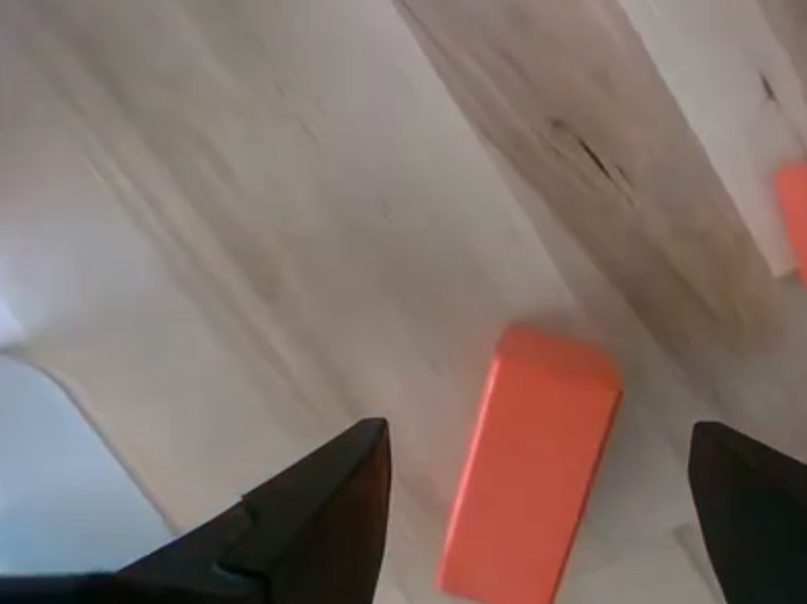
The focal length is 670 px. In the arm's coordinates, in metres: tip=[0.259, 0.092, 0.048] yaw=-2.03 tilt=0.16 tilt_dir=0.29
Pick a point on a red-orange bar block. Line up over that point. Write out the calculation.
Red-orange bar block: at (531, 500)
Where the gripper would land: (563, 398)
Gap right in the picture: about -0.006 m
Gap up in the picture: about -0.023 m
Picture right, in the arm's axes = (cos(yaw), sin(yaw)) = (cos(-2.03), sin(-2.03)) = (-0.443, -0.896)
Picture up, in the arm's axes = (-sin(yaw), cos(yaw)) = (0.896, -0.443)
Move = gap right * picture right + gap up * picture up = -0.006 * (-0.443, -0.896) + (-0.023) * (0.896, -0.443) = (-0.018, 0.016) m
New position = tip + move = (0.259, 0.092) + (-0.018, 0.016) = (0.241, 0.108) m
Distance to move = sqrt((-0.018)^2 + 0.016^2) = 0.024 m
Lined up already (within 0.02 m)? 0.024 >= 0.02, so no
